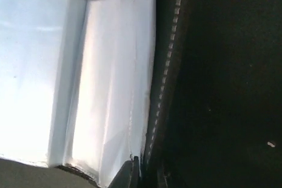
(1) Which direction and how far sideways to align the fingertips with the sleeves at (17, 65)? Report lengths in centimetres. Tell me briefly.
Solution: Looks like 6.7 cm to the left.
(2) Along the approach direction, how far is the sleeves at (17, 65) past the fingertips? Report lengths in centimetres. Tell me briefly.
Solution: Something like 4.1 cm.
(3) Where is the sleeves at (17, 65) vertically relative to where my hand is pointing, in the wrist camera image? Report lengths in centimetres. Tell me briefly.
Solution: Offset is 3.1 cm up.
